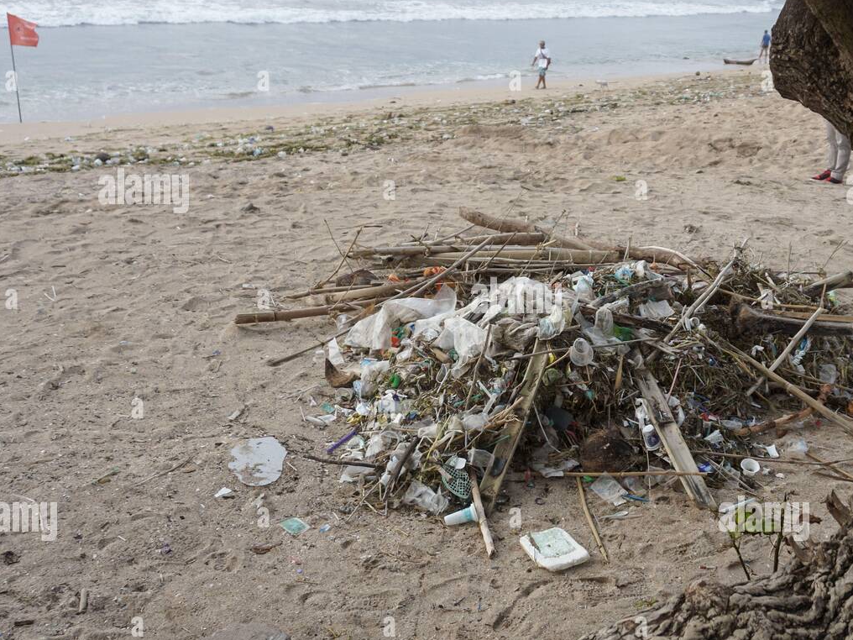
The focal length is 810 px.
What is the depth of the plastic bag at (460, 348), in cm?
421.5
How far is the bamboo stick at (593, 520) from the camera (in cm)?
353.6
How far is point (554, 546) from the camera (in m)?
3.371
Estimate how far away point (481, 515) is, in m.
3.510
